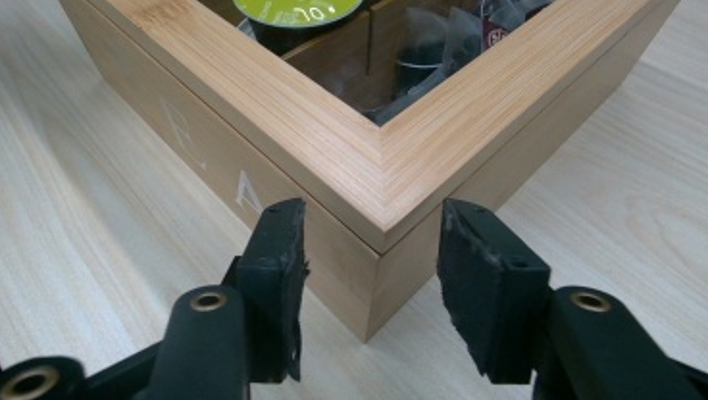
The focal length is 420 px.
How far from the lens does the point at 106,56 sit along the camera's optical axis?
0.686ft

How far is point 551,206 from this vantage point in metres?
0.21

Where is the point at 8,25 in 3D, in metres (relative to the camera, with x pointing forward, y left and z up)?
(0.288, 0.247, 0.125)

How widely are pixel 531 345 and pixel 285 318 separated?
44mm

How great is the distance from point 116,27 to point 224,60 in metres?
0.07

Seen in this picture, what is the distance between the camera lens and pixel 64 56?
0.27m

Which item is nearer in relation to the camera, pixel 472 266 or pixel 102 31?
pixel 472 266

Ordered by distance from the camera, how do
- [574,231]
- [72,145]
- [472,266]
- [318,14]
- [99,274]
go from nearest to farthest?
1. [472,266]
2. [318,14]
3. [99,274]
4. [574,231]
5. [72,145]

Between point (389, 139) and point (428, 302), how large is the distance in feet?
0.30

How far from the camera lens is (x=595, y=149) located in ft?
0.76

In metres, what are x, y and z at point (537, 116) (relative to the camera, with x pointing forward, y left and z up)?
(0.132, -0.057, 0.026)

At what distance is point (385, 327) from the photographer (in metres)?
0.17

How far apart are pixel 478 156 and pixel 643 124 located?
0.615ft

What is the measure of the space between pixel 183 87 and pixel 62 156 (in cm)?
12.5

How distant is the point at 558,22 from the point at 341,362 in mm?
147

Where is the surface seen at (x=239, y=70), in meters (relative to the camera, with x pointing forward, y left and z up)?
(0.128, 0.035, 0.040)

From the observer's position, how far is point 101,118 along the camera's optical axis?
0.24 meters

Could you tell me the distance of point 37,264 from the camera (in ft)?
0.60

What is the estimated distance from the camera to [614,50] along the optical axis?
0.571 feet

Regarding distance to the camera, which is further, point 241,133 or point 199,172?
point 199,172

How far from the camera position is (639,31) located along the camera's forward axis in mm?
193

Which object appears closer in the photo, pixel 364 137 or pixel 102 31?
pixel 364 137

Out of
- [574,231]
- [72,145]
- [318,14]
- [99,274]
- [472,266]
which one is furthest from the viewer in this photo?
[72,145]
